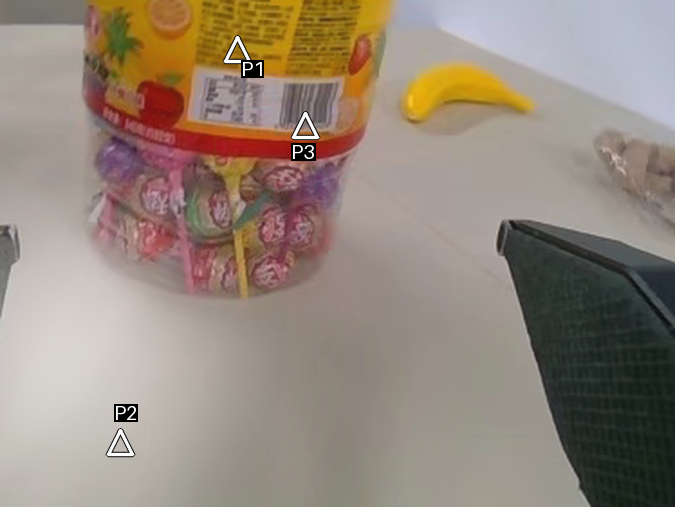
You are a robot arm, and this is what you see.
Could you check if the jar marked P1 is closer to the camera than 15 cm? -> Nope
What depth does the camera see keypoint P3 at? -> About 29.4 cm
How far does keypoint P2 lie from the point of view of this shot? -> About 25.2 cm
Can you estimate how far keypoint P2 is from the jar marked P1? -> About 15.2 cm
